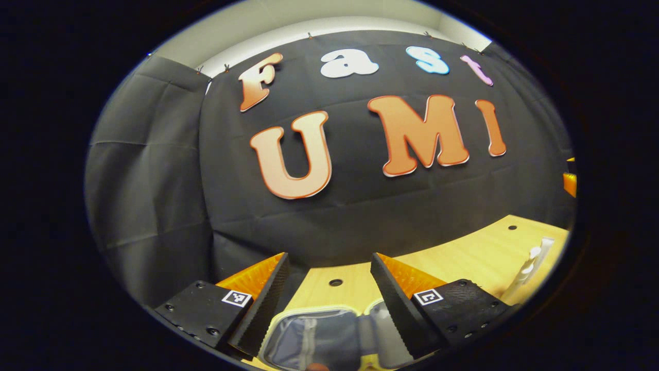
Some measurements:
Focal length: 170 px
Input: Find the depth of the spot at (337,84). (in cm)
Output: 50.0 cm
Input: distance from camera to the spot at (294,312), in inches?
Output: 12.5 in
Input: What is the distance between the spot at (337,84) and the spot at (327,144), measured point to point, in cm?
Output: 27.5 cm
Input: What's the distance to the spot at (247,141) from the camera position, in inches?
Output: 22.7 in
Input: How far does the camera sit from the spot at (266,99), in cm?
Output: 54.4 cm
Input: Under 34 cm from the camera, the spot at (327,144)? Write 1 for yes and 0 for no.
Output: 0
